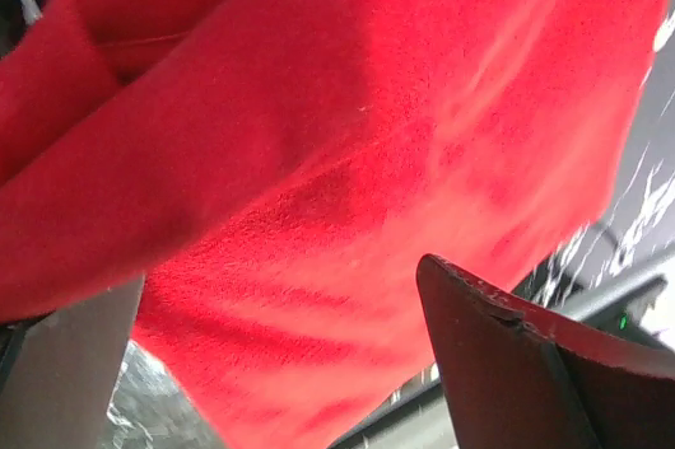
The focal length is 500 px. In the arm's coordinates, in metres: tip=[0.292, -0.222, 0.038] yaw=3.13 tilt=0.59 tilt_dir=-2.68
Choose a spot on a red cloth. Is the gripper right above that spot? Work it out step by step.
Red cloth: pixel (395, 80)
Where the gripper would land: (266, 256)
Error right in the image ≈ 0.028 m
Error up in the image ≈ 0.056 m
Image right, in the arm's axes = (cos(yaw), sin(yaw)) = (cos(3.13), sin(3.13)) = (-1.000, 0.012)
Image up, in the arm's axes = (-sin(yaw), cos(yaw)) = (-0.012, -1.000)
Move = error right × image right + error up × image up = 0.028 × (-1.000, 0.012) + 0.056 × (-0.012, -1.000) = (-0.029, -0.056) m
Goal = tip + move = (0.292, -0.222) + (-0.029, -0.056) = (0.263, -0.278) m
Distance to move = √((-0.029)² + (-0.056)²) = 0.063 m
Lined up (within 0.02 m)? 0.063 ≥ 0.02, so no
